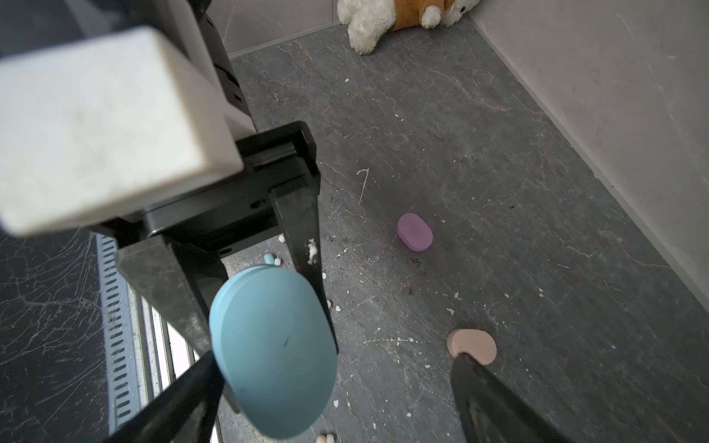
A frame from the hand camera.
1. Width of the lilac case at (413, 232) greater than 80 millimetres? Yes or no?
no
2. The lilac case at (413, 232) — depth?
382 millimetres
